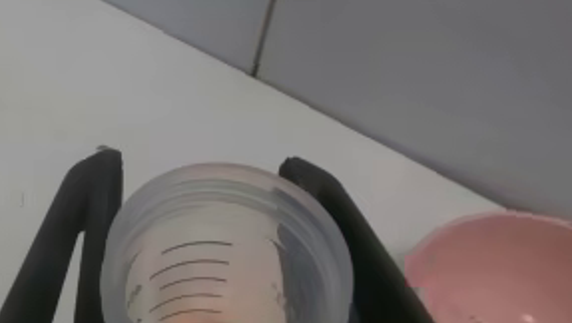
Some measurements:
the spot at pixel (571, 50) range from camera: 0.37 m
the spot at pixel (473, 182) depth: 0.45 m
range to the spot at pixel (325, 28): 0.42 m
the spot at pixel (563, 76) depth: 0.38 m
